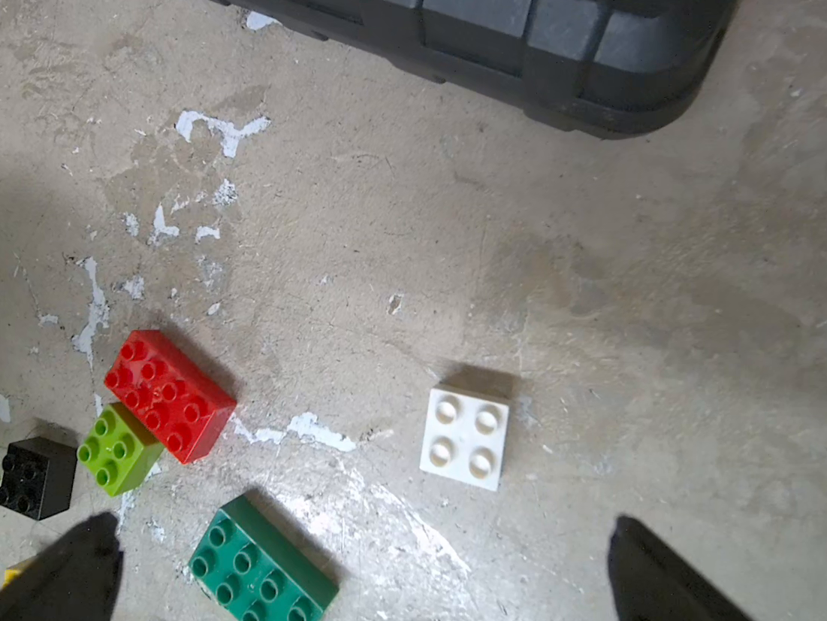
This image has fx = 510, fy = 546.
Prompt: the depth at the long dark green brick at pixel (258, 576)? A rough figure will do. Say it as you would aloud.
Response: twenty-three centimetres

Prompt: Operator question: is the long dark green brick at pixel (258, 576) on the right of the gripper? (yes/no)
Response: no

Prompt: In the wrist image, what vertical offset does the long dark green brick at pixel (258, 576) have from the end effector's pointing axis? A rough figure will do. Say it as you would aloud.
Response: down: thirteen centimetres

